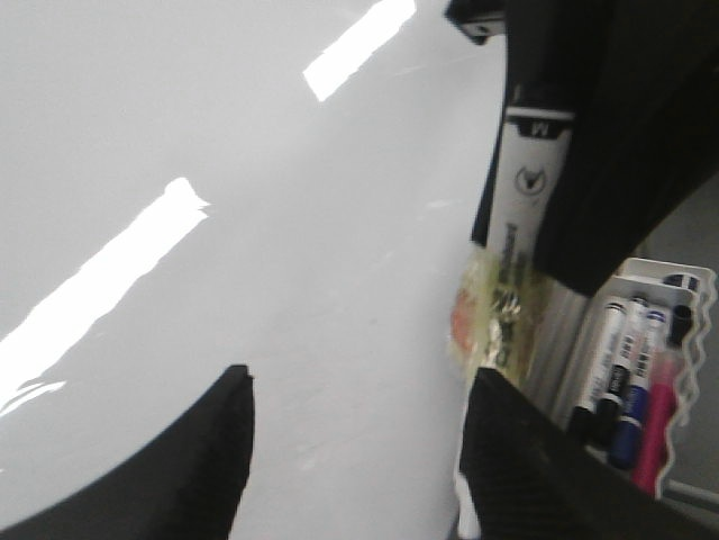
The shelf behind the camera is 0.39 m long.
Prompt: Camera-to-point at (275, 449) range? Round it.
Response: ~20 cm

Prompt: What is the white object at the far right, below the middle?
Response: A tray with pens in it

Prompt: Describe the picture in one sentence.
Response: Black gripper parts and a white pen-like object are seen in front of a shiny pale surface, with a white tray of pens at the right.

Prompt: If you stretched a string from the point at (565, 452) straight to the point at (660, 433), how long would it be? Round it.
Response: ~36 cm

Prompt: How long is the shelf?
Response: 0.39 m

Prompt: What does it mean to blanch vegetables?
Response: Boil briefly, then cool in ice water

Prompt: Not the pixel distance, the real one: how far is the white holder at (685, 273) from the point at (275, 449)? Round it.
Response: ~48 cm

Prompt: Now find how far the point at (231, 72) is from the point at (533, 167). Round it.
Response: ~21 cm

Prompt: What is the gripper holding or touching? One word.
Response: Marker

